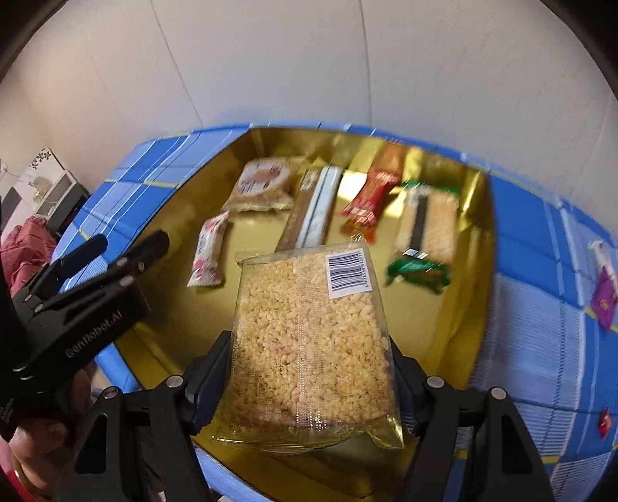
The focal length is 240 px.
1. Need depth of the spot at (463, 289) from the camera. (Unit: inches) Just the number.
6.1
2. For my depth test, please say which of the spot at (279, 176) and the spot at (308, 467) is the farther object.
spot at (279, 176)
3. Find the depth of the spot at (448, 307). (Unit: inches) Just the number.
6.1
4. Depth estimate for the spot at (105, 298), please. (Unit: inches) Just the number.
2.9
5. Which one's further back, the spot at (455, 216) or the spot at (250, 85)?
spot at (250, 85)
